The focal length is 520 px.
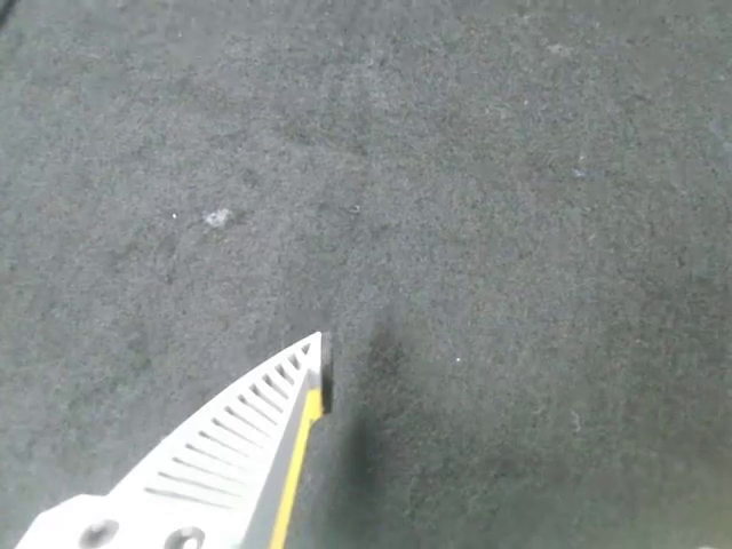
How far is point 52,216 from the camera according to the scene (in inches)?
6.39

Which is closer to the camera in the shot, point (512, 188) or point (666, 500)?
point (666, 500)

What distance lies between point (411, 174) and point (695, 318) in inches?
3.56

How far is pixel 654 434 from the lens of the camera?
13.6cm

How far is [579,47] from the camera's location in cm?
17.5

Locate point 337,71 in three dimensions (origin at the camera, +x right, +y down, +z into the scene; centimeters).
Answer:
(-0.5, -6.6, 17.6)

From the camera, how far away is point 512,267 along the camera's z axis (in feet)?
0.50

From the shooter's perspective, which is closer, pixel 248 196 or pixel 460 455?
pixel 460 455

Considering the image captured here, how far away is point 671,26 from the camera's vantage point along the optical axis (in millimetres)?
176

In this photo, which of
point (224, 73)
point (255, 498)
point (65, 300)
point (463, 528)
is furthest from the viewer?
point (224, 73)

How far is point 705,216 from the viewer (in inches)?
6.09

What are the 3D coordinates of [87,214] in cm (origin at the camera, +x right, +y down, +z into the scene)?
(-8.2, -1.7, 16.2)

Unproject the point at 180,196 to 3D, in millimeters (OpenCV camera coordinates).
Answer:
(-54, -23, 163)

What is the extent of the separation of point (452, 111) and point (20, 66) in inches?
5.90

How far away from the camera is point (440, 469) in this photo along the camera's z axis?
13.5 centimetres

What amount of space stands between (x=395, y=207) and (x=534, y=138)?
0.05 metres

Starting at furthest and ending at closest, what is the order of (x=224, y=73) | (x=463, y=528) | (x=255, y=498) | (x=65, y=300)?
1. (x=224, y=73)
2. (x=65, y=300)
3. (x=463, y=528)
4. (x=255, y=498)

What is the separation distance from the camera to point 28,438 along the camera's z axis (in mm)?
142

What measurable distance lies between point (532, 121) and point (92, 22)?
157mm

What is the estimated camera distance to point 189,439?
95 mm

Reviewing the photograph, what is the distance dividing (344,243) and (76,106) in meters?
0.10

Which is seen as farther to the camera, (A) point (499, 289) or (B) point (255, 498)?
(A) point (499, 289)

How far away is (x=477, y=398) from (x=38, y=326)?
0.417ft
